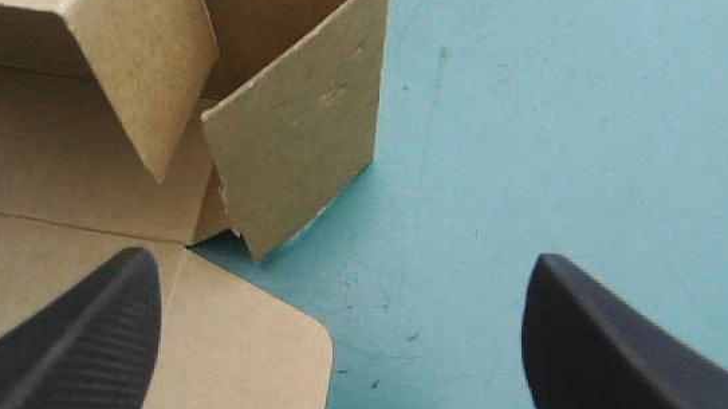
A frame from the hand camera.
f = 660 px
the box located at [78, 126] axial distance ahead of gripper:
0.292 metres
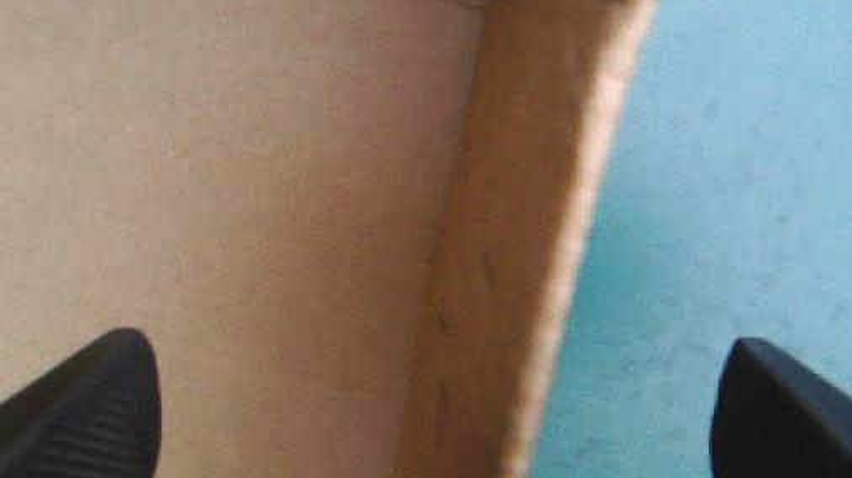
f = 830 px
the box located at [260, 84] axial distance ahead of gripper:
0.072 metres
